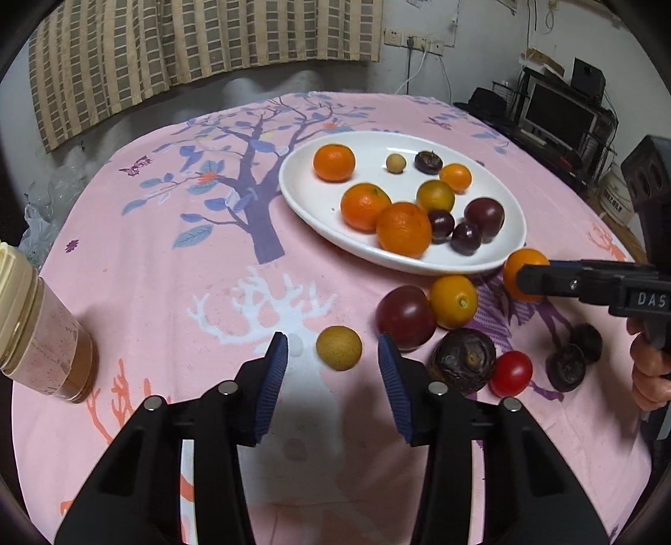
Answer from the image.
**Farther one, the surface at <313, 457> or the surface at <339, 118>?**
the surface at <339, 118>

**the depth at the surface at <265, 415>, in metres?**
0.075 m

**What's the depth of the surface at <462, 240> in this frame, in metres?**
0.191 m

